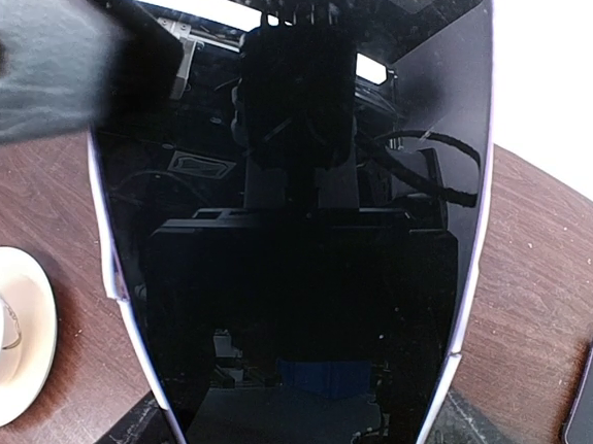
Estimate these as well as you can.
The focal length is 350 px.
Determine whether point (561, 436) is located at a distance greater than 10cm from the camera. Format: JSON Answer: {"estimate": true}
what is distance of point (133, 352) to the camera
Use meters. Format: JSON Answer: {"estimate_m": 0.284}
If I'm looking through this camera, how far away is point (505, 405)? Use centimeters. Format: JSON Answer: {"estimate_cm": 26.8}
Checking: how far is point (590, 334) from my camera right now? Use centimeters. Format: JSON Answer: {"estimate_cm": 30.5}
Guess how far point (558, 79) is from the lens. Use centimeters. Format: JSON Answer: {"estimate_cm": 36.5}
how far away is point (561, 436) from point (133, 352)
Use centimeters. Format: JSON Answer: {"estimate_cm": 43.7}
